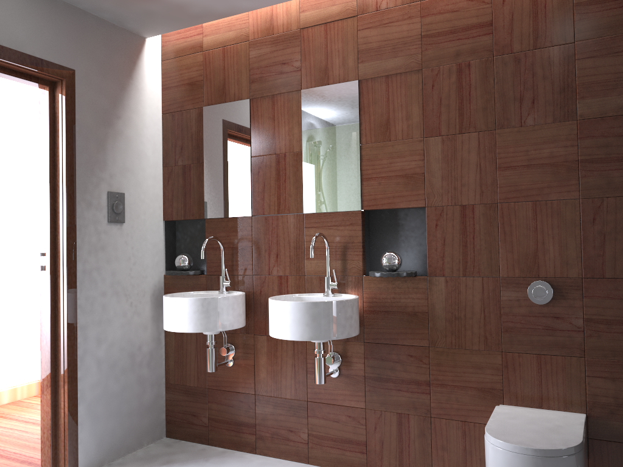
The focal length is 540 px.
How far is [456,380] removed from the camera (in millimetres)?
2391

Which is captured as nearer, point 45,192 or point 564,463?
point 564,463

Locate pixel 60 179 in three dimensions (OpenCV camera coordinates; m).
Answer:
(-1.22, -0.26, 2.62)

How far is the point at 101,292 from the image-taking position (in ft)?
9.11

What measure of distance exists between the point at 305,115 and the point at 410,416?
5.10 ft

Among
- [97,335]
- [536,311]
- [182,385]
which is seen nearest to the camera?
[536,311]

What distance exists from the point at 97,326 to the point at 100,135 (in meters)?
0.98

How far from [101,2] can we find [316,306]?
6.00 feet

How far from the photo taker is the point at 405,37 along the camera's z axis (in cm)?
252

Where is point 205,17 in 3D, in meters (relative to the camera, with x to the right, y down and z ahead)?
(-0.56, -1.14, 2.85)

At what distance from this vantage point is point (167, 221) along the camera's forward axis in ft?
10.6

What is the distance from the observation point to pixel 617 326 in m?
2.10

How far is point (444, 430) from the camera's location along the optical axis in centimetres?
241

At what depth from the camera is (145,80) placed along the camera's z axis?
3094 mm

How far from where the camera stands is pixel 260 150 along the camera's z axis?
114 inches

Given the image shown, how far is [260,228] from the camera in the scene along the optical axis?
288cm

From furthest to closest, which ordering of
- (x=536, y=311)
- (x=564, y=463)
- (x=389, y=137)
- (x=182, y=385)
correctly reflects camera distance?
1. (x=182, y=385)
2. (x=389, y=137)
3. (x=536, y=311)
4. (x=564, y=463)

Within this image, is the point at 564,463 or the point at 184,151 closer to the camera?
the point at 564,463

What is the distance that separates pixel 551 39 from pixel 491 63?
0.81 feet

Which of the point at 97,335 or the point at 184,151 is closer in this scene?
the point at 97,335

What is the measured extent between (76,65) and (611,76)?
2.42 m

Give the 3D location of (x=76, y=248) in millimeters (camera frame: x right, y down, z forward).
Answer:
(-1154, 73, 2648)

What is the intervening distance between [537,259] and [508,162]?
16.8 inches
